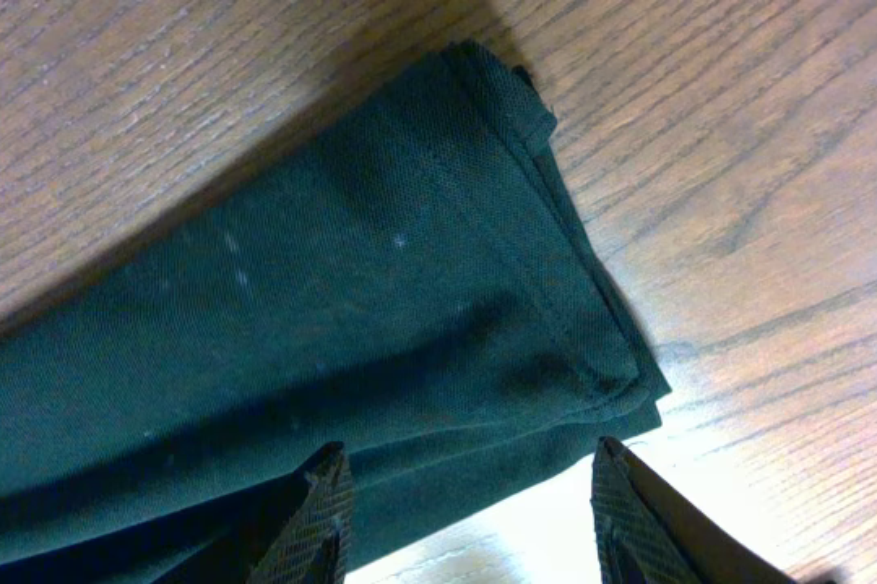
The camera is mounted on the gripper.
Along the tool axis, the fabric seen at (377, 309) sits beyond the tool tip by 3.0 inches.
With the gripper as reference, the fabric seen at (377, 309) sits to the left.
